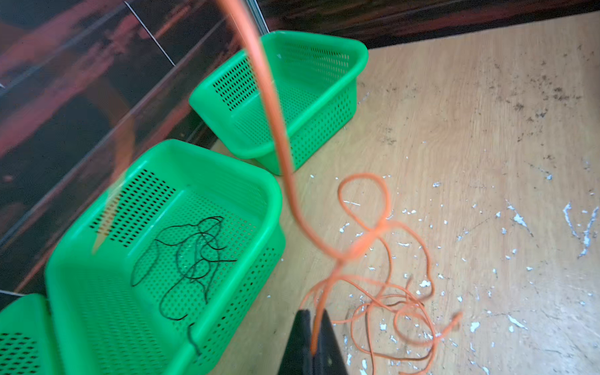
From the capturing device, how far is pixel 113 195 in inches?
16.67

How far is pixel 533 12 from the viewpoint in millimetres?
403

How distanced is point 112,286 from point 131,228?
107mm

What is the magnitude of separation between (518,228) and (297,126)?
27.6cm

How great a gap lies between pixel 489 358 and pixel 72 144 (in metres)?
0.61

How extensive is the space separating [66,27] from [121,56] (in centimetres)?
6.9

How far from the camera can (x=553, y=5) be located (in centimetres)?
38.6

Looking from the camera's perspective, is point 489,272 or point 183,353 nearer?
point 183,353

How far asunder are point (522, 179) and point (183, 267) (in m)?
0.48

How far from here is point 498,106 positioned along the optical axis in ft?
1.02

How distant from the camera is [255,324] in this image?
0.913 feet

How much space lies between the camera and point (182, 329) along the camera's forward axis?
308 mm

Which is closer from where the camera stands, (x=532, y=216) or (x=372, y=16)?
(x=532, y=216)

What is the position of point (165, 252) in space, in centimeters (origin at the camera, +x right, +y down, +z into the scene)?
(-23.8, 10.9, 40.8)

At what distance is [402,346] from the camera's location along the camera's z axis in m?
0.21

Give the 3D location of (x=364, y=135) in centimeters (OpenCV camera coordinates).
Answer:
(11.3, -8.3, 38.4)

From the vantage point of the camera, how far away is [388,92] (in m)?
0.42

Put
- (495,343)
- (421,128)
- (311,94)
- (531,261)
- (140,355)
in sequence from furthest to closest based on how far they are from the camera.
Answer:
(311,94) > (421,128) > (140,355) > (531,261) > (495,343)

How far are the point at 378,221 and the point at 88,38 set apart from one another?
0.53 m

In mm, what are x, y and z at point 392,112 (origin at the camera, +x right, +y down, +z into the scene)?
(163, -123, 389)

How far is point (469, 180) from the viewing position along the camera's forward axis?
271 millimetres

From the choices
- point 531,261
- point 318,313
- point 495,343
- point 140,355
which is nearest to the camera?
point 318,313

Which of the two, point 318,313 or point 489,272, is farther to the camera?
point 489,272
